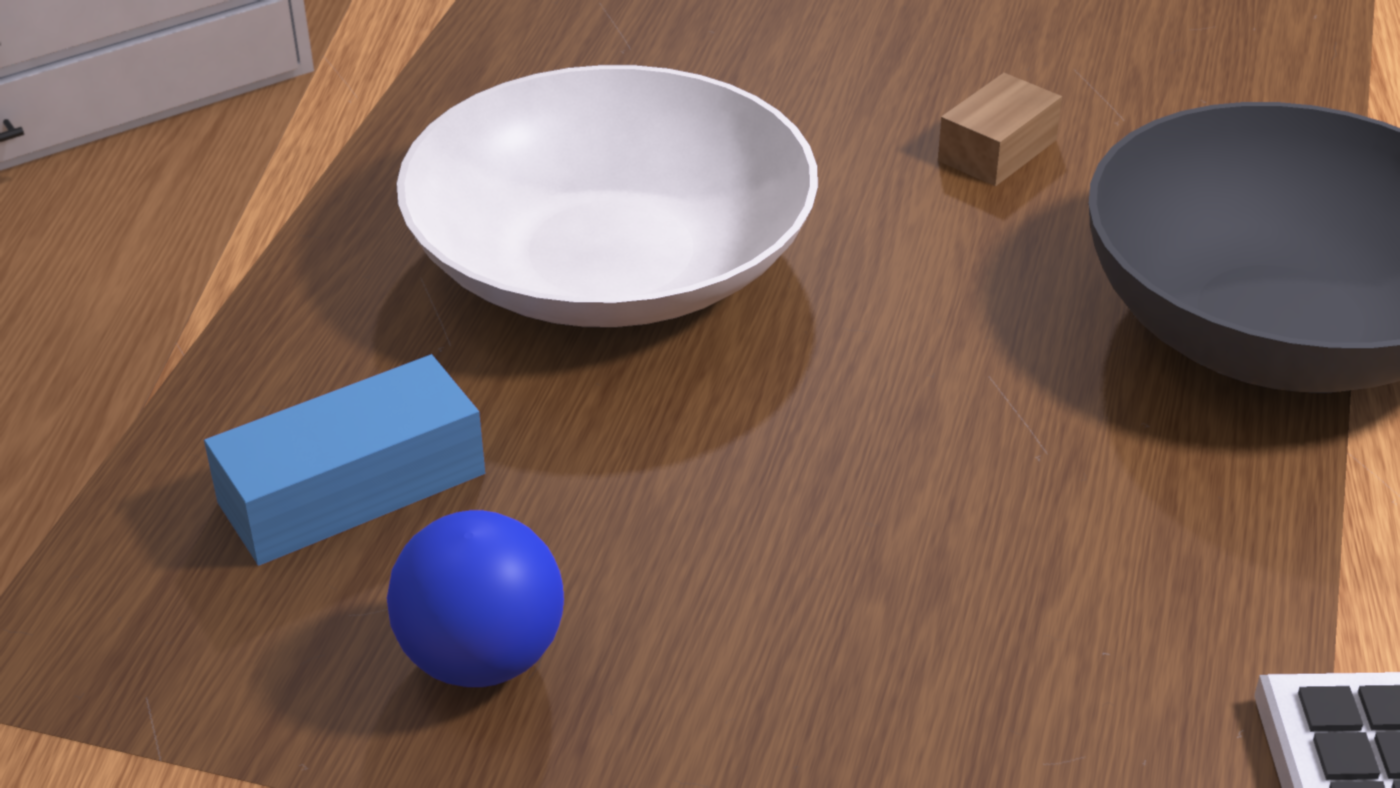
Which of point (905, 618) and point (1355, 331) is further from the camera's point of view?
point (1355, 331)

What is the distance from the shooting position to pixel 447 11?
995 mm

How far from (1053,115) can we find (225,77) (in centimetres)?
180.9

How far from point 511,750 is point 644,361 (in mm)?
198

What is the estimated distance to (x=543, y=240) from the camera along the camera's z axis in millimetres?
840

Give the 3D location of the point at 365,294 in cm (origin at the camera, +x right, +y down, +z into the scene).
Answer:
(-13.7, -4.1, 81.9)

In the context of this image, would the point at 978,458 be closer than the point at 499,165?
Yes

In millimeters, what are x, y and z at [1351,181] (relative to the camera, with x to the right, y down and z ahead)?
(270, -88, 829)

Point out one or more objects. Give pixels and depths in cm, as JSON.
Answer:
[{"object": "ball", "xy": [475, 598], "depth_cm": 62.0}, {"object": "block", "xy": [999, 128], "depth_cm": 86.9}]

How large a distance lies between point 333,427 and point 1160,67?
0.456 m

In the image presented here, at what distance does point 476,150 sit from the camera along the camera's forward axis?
85.7 centimetres

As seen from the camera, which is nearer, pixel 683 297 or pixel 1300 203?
pixel 683 297

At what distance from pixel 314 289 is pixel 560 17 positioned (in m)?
0.238

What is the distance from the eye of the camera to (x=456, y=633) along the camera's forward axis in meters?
0.621

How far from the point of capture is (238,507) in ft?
2.275

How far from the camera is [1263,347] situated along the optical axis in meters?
0.716

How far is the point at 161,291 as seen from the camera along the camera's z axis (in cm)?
223.7

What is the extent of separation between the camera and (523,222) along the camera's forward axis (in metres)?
0.850
